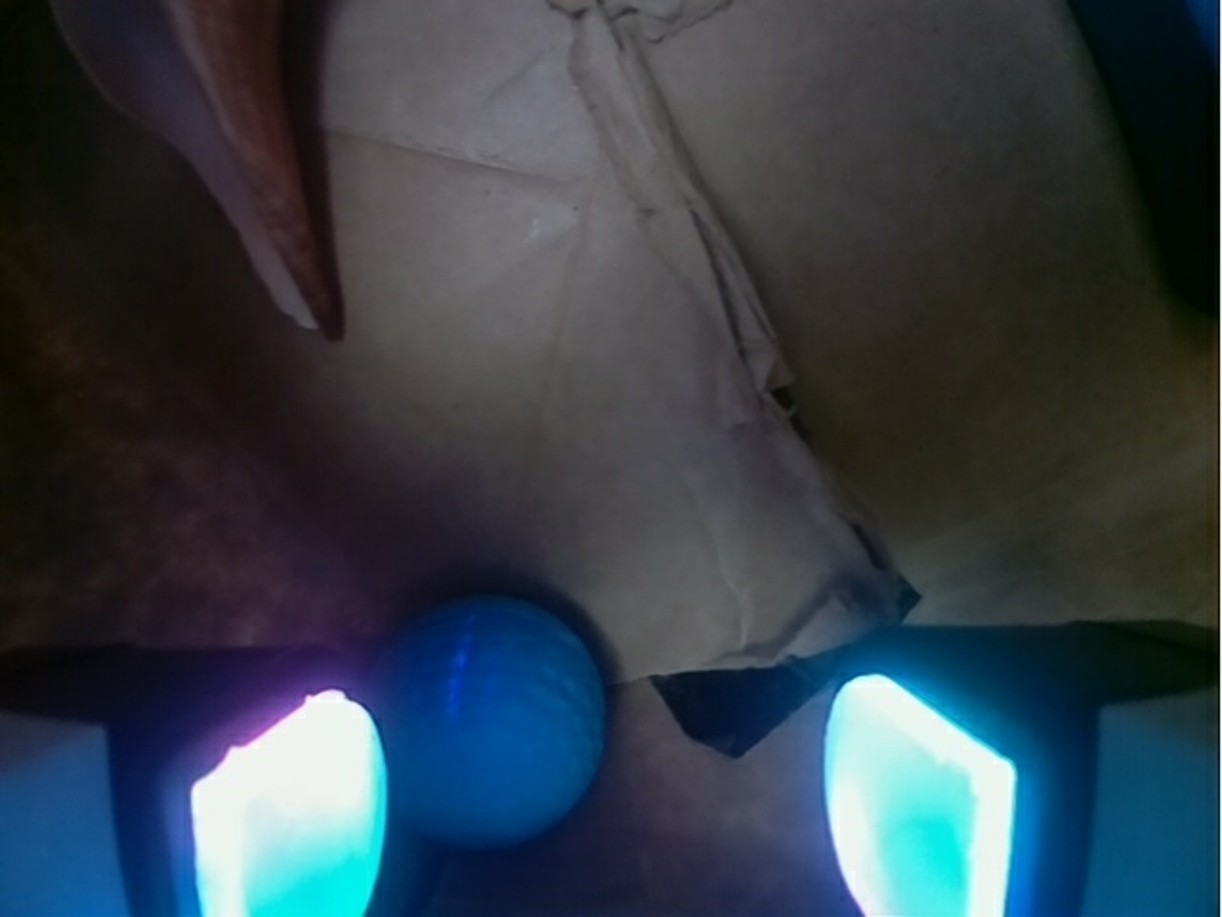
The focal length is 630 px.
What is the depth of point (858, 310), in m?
0.090
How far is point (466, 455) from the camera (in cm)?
10.6
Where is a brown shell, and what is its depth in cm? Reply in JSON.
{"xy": [231, 134], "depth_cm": 7.5}
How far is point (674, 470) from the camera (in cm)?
10.2
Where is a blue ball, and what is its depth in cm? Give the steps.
Position in the image: (501, 717)
Endpoints: (470, 598), (516, 841)
Size in pixels = √((516 − 470)² + (841 − 598)²) = 247 px
Real size ≈ 3.9 cm
Depth = focal length × real size / size in pixels = 630 × 3.9 / 247 = 9.9 cm
